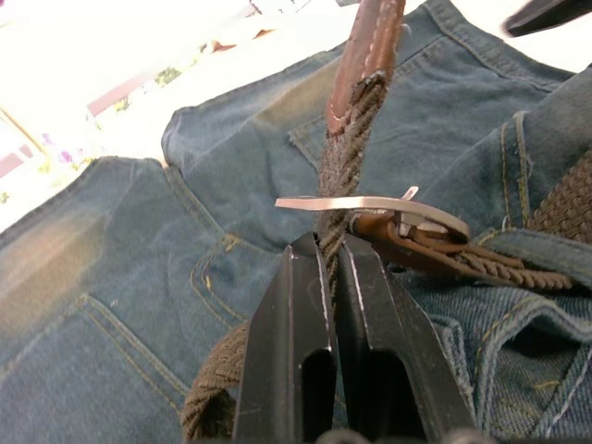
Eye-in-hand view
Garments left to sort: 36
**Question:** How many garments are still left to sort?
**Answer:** 36 garments

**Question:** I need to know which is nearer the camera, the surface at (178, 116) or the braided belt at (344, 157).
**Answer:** The braided belt at (344, 157) is closer to the camera.

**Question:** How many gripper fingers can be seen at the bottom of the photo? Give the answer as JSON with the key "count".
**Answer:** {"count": 2}

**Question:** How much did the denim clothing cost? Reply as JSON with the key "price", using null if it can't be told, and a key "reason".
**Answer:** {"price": null, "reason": "The photo doesn't show what the denim clothing cost."}

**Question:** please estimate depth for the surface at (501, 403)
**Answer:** Roughly 10.7 centimeters.

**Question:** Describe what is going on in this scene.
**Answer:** A dark two-fingered gripper is holding a brown woven belt with leather parts and a metal buckle. Blue denim clothing is spread out around and behind it. The background at the top is bright and pale, with some blurry coloured patches at the upper left.

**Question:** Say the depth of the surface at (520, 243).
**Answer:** Roughly 13.4 centimeters.

